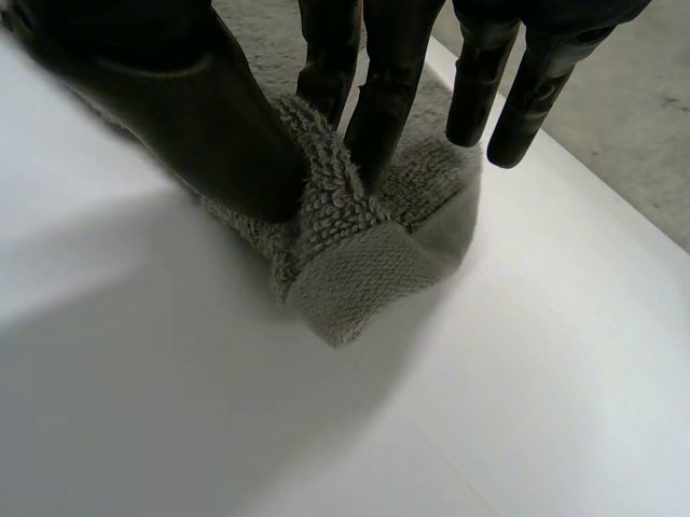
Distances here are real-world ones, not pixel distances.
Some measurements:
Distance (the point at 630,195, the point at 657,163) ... 4.6 cm
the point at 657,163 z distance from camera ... 50.4 cm
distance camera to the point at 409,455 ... 20.2 cm
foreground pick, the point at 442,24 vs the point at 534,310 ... The point at 534,310
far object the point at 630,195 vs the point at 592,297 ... The point at 630,195
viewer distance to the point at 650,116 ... 49.4 cm
